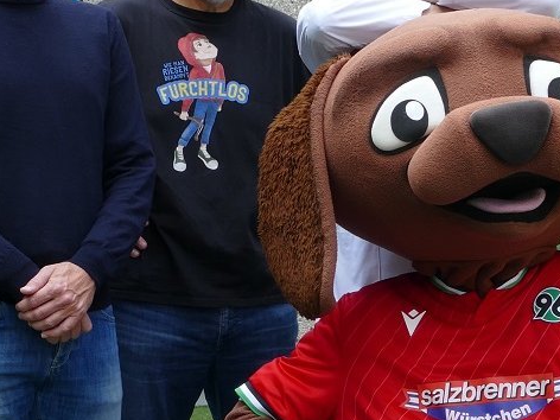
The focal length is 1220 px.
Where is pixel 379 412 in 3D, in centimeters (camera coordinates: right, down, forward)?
(19, 38, 229)

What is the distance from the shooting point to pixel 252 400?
7.79ft

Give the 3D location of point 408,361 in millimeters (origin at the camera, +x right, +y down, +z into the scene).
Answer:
(241, 283, 2289)

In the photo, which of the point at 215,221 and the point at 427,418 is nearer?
the point at 427,418

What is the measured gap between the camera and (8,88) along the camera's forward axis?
109 inches

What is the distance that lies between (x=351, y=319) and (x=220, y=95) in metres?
1.14

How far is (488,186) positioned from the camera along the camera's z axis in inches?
85.2

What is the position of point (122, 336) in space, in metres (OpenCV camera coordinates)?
(-0.42, 0.34, 3.29)

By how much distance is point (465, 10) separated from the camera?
2.38 meters

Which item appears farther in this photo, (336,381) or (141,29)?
(141,29)

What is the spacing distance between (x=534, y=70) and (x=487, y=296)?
0.43 metres

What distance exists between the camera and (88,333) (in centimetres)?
290

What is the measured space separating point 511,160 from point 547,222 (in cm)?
19

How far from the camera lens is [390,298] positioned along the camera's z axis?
2.38m

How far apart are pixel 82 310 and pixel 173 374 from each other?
0.62 metres

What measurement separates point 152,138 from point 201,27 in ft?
1.14

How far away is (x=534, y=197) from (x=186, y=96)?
1367 millimetres

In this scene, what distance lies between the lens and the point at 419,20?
7.54 ft

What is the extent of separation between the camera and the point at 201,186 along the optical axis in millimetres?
3316

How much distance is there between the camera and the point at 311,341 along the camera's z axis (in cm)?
240
